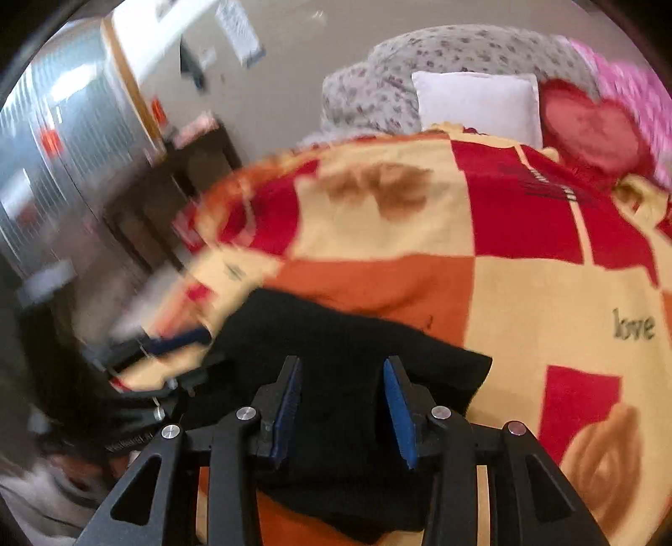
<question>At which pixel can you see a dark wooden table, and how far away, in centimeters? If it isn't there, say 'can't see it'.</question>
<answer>(x=158, y=171), 113.2 centimeters</answer>
